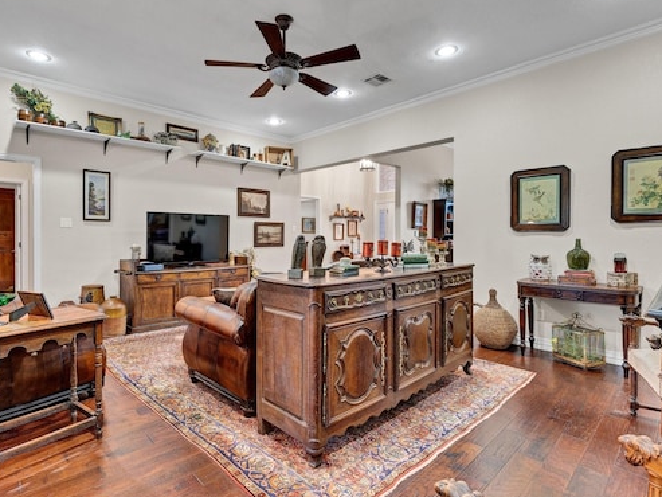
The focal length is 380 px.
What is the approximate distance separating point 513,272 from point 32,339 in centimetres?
433

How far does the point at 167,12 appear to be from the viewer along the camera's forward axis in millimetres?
3017

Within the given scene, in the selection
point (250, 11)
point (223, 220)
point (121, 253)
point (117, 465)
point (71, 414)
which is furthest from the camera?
point (223, 220)

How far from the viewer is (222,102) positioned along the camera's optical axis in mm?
5053

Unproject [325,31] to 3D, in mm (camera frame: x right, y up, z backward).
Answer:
(-61, 1969, -3412)

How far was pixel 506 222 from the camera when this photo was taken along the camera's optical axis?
14.3 ft

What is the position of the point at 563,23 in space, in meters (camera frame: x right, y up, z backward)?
(1.99, 1.94, -3.39)

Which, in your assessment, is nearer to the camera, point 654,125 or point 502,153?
point 654,125

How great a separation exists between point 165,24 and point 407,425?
3.71 meters

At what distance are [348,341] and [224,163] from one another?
15.2 feet

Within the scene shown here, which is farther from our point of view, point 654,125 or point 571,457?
point 654,125

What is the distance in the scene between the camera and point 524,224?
4206 millimetres

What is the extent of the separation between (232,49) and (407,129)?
8.30ft

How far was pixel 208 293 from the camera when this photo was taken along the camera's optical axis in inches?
202

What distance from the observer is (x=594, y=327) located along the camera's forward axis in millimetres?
3840

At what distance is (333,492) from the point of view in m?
1.78

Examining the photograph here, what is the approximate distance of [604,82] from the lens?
3722 millimetres

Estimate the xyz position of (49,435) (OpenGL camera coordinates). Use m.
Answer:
(-1.55, -1.02, -1.97)

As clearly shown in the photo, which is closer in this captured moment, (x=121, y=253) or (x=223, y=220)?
(x=121, y=253)

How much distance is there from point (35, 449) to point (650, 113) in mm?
5196

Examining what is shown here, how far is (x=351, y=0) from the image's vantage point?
2.96m

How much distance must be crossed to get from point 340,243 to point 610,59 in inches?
255

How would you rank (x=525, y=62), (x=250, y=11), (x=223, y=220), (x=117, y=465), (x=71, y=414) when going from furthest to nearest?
(x=223, y=220) → (x=525, y=62) → (x=250, y=11) → (x=71, y=414) → (x=117, y=465)
